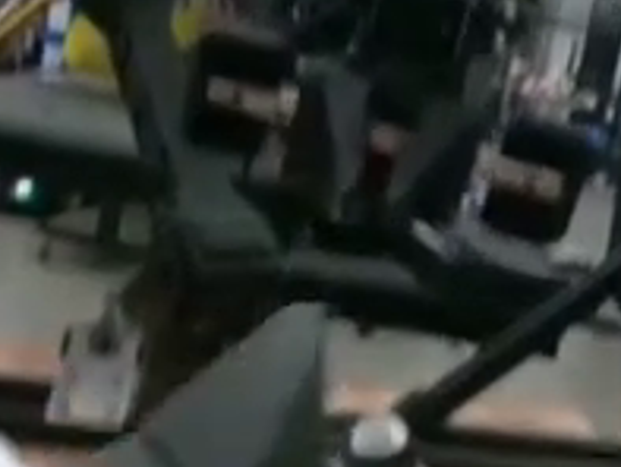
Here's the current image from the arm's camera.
### Find the distance between point (x=20, y=121) and the camera.
around 101.9 cm

### Is point (x=411, y=77) more distant from the camera than 70 cm? Return a boolean.
false

### How much distance separates the camera from point (x=395, y=61)?
around 47.5 cm

### Can you see whether point (x=373, y=295) or point (x=392, y=146) is farther from the camera?
point (x=373, y=295)

